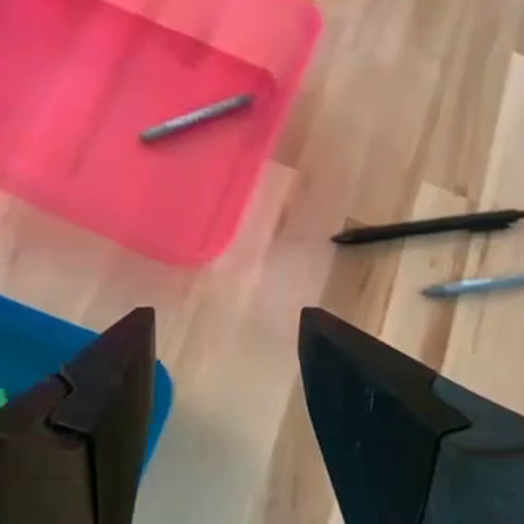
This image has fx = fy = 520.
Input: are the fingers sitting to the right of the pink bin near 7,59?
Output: yes
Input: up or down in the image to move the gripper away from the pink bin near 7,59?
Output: down
